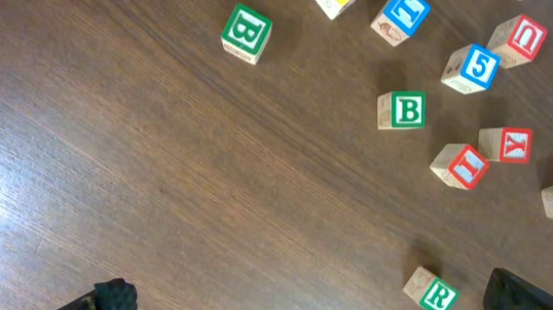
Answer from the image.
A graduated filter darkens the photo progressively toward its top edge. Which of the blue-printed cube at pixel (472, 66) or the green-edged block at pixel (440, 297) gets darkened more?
the blue-printed cube

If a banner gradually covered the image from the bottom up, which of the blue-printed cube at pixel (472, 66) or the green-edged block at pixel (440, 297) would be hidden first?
the green-edged block

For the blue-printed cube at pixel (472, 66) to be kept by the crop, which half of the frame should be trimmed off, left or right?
left

